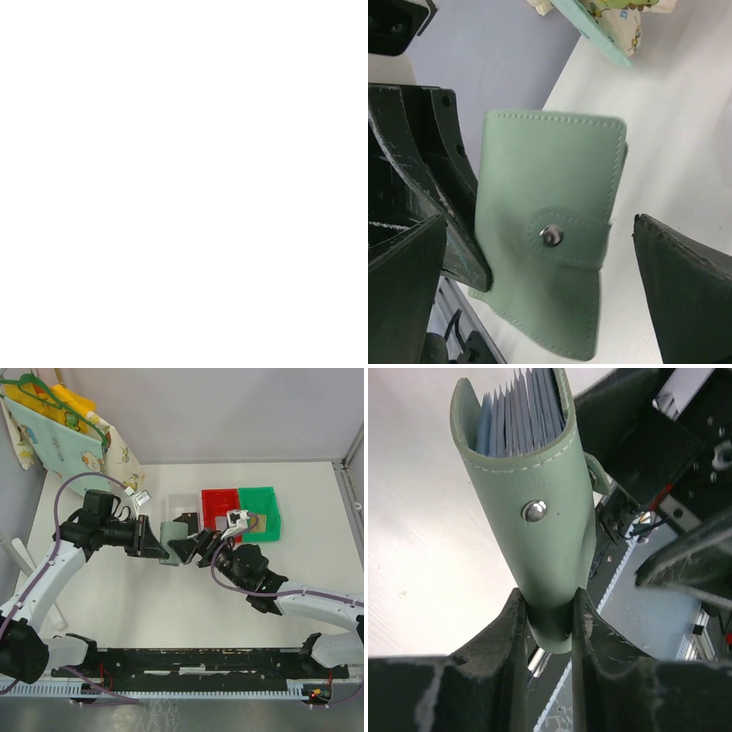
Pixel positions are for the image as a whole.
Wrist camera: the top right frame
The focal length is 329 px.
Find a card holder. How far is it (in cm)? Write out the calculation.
Location: (548, 174)
Edge pixels: (536, 342), (557, 112)
Apparent size = sqrt((557 - 536)^2 + (342 - 112)^2) = 231 px
Real size: about 10.5 cm
Distance = focal length * real size / apparent size = 329 * 10.5 / 231 = 15.0 cm
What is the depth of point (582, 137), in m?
0.136
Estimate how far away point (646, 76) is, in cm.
50.2
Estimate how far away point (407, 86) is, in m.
0.193
